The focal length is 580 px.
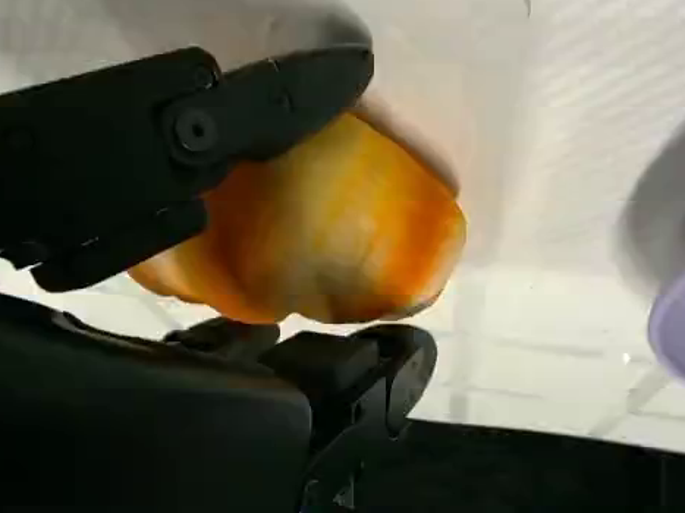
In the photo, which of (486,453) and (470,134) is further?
(486,453)

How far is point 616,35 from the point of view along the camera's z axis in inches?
4.29

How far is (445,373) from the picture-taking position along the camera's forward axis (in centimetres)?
30.6

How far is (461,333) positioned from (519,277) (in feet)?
0.198

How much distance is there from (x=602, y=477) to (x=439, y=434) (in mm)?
169

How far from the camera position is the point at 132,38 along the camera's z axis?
0.436 feet

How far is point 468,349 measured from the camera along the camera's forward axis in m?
0.269

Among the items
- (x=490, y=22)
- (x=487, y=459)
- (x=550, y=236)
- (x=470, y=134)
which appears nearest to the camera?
(x=490, y=22)

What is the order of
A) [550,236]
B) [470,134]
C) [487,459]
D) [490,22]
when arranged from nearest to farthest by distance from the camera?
[490,22] → [470,134] → [550,236] → [487,459]

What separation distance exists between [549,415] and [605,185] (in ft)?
0.766

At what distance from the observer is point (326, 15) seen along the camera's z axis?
0.385 ft

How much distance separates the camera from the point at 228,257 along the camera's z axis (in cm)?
12.8

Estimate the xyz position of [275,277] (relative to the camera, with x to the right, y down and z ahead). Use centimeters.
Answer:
(-1.5, 0.5, 12.9)

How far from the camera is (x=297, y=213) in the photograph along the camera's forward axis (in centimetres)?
12.4

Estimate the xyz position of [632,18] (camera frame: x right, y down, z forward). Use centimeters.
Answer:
(5.3, -4.3, 10.5)

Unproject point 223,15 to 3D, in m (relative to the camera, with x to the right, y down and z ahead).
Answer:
(-0.026, -0.052, 0.123)

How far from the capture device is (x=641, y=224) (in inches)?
6.34

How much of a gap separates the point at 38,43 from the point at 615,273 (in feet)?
0.590

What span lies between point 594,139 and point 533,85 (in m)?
0.023

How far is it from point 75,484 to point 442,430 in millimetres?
577

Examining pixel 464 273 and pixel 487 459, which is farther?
pixel 487 459

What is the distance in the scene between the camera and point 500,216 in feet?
0.555

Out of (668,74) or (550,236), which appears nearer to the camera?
(668,74)
